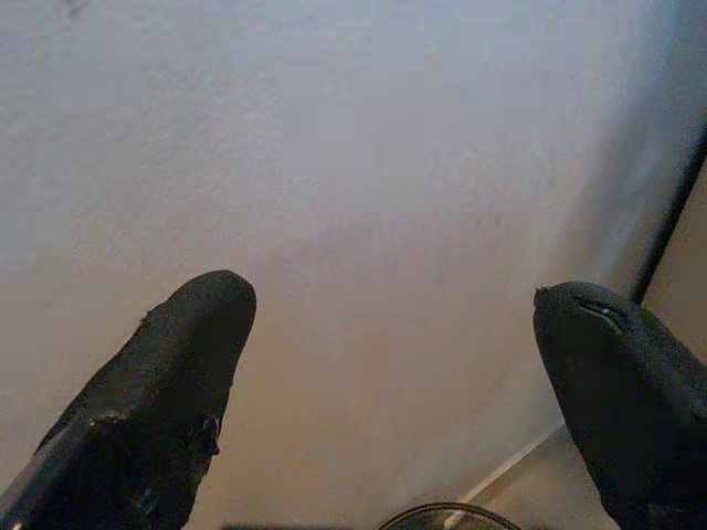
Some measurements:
In the actual world, the spot at pixel (164, 145) is how far from the spot at pixel (615, 428)? [inches]
6.5 in or so.

How far away does the spot at pixel (438, 295) sit from the point where this was shot? [inches]
13.0 in or so.

Say the depth of the spot at pixel (94, 118). [inches]
It's 6.1 in away.

Which has the lower depth value, the spot at pixel (230, 142) or the spot at pixel (530, 472)?
That would be the spot at pixel (230, 142).

how far the spot at pixel (530, 472) from the spot at pixel (230, 142)
[inches]
I get 32.0 in.

